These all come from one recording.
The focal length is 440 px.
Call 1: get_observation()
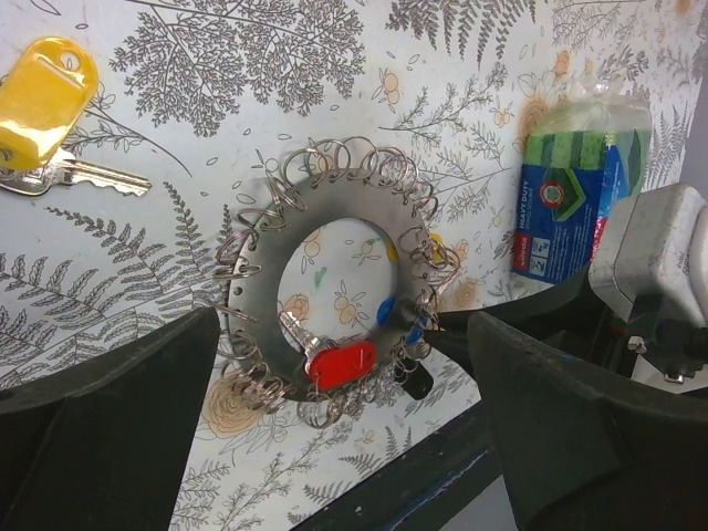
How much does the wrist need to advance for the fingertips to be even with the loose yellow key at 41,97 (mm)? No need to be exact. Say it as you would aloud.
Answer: Fifty-six millimetres
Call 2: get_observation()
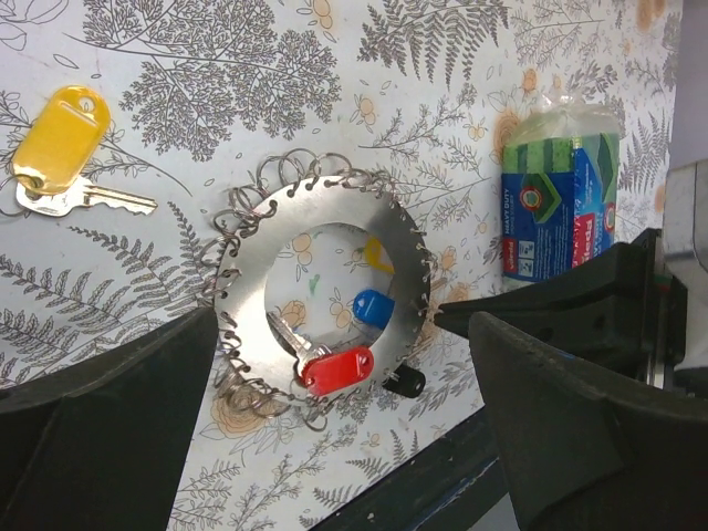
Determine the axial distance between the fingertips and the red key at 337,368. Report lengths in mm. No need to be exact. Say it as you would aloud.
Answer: Forty millimetres
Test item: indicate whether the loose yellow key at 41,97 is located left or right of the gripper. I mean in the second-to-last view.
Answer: Left
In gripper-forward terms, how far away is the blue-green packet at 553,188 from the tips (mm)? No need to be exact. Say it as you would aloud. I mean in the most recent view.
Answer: One hundred seventy-five millimetres
